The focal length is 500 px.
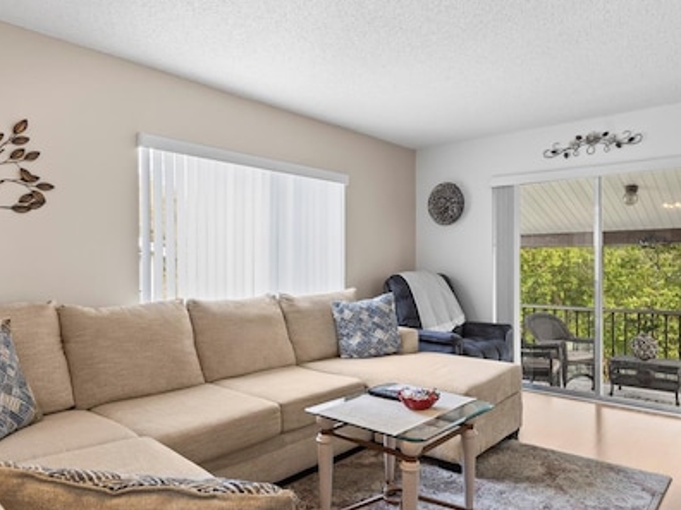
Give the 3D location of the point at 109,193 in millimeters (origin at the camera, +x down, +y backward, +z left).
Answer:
(-373, -3194, 1396)

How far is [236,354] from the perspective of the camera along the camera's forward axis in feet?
10.4

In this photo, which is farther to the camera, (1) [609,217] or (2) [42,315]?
(1) [609,217]

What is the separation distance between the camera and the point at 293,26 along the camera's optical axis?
106 inches

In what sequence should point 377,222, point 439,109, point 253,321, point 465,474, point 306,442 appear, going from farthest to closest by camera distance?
point 377,222
point 439,109
point 253,321
point 306,442
point 465,474

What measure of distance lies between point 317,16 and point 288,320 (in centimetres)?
200

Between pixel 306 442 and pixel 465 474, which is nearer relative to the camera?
pixel 465 474

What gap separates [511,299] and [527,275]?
29cm

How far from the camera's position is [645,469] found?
9.03 ft

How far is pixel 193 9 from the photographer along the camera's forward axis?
8.39 feet

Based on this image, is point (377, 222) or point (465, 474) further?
point (377, 222)

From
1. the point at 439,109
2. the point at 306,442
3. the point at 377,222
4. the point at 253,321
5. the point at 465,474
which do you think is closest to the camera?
the point at 465,474

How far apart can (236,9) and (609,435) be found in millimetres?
3545

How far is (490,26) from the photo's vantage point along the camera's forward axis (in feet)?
8.62

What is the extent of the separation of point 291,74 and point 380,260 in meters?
2.23

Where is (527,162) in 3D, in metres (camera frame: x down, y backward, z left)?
(-0.88, -4.61, -1.78)

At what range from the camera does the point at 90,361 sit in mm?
2635

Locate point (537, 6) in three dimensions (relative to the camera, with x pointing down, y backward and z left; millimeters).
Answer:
(-1214, -2397, -968)

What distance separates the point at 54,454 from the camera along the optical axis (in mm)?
1929

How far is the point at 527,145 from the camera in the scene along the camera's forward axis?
4616 millimetres

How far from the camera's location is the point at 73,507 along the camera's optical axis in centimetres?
73

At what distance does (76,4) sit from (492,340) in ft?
12.3

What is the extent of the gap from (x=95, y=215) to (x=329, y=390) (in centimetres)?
175
